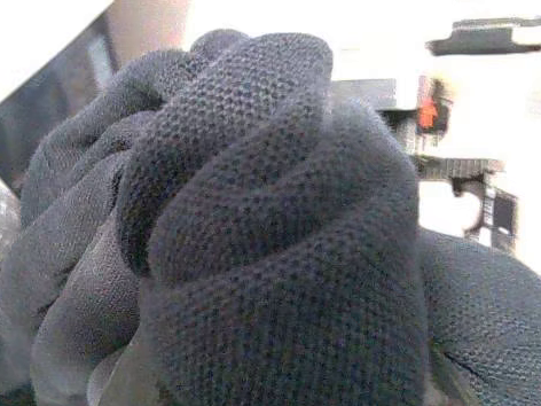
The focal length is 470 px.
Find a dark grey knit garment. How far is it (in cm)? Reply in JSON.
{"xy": [267, 202], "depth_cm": 5.3}
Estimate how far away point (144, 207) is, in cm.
6.1
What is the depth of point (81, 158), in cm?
10.6
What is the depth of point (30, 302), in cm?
11.5
